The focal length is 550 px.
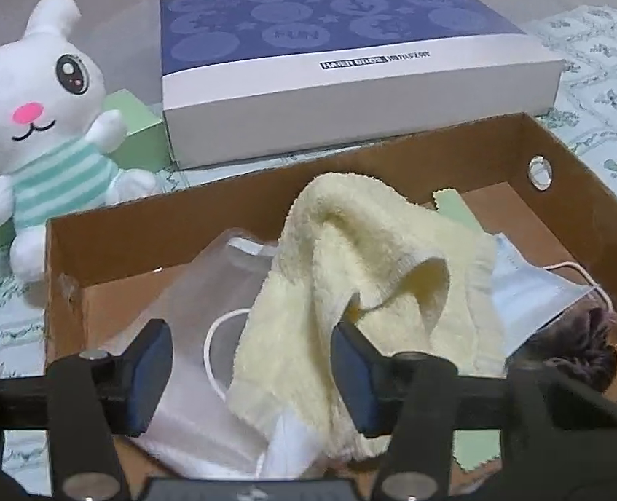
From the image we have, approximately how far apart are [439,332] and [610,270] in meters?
0.139

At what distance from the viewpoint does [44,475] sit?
0.247 metres

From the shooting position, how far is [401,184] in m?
0.375

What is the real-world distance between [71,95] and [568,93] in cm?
47.5

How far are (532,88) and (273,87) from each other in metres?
0.241

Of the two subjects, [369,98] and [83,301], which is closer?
[83,301]

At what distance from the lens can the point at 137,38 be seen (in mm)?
591

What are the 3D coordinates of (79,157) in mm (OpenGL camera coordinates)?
(-148, 59, -326)

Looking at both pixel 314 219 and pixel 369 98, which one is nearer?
pixel 314 219

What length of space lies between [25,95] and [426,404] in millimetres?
313

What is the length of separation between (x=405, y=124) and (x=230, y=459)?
0.316 metres

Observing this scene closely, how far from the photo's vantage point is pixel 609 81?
1.736 feet

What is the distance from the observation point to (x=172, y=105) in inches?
15.43

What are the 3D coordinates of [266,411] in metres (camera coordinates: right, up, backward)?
(-0.018, -0.073, -0.238)

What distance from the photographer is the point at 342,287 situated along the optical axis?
23.5 cm

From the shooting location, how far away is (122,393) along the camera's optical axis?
91 millimetres

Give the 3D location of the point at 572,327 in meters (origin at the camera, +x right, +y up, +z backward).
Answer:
(0.147, -0.045, -0.274)

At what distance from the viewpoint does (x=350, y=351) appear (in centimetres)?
11.9

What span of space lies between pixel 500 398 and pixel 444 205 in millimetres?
306

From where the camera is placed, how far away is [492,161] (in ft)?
1.285

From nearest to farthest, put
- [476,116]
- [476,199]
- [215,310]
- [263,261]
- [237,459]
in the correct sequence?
1. [237,459]
2. [215,310]
3. [263,261]
4. [476,199]
5. [476,116]

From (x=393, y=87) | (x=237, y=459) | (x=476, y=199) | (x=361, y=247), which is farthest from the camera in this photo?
(x=393, y=87)

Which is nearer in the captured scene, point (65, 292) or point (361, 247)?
point (361, 247)
